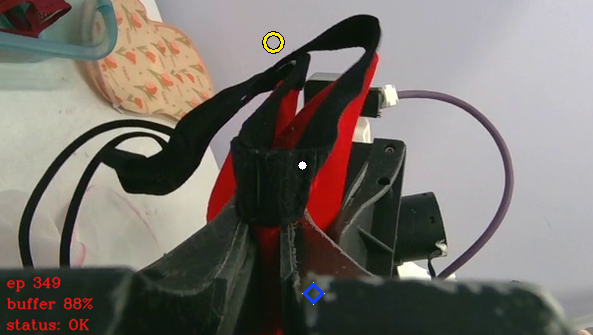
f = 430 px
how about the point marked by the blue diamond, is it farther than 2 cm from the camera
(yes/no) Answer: Yes.
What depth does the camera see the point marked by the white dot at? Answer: 10.5 cm.
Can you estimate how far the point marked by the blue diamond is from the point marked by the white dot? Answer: 7.2 cm.
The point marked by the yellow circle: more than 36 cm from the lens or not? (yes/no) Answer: Yes.
